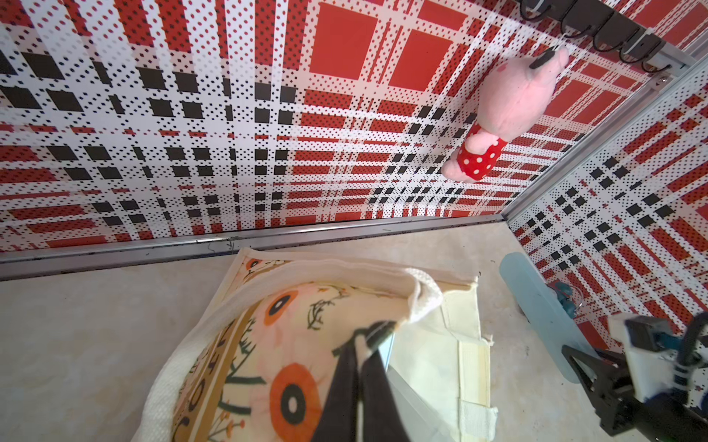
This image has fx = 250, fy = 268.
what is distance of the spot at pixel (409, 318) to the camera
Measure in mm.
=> Maybe 104 mm.
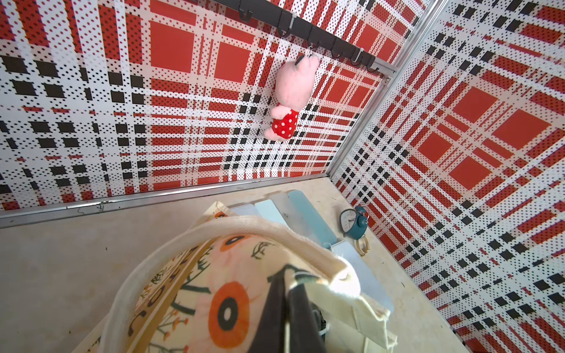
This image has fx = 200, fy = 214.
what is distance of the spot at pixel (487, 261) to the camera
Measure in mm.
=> Maybe 571 mm.
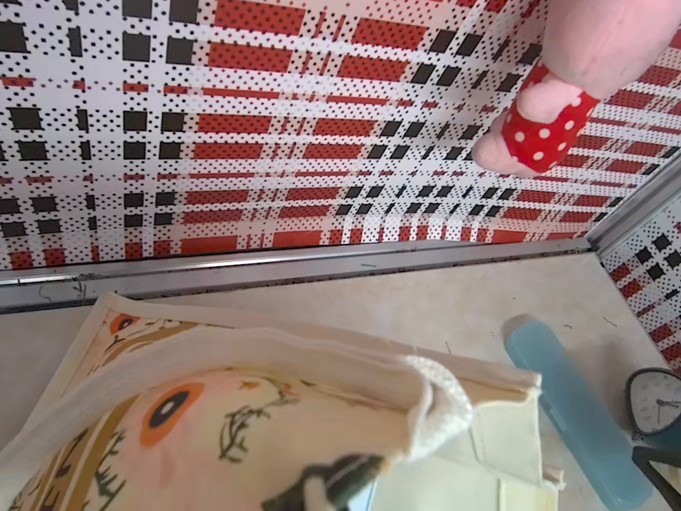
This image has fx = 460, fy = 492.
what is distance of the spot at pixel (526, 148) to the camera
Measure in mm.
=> Maybe 418 mm.
